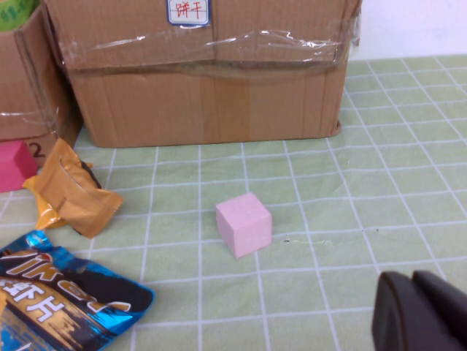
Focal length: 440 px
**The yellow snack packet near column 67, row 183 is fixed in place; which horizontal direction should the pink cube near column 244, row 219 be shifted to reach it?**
left

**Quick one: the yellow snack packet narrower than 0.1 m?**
Yes

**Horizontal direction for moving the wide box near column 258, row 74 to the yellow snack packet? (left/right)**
left

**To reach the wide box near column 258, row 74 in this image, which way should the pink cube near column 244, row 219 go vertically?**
up

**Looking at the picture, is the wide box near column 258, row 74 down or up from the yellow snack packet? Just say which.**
up

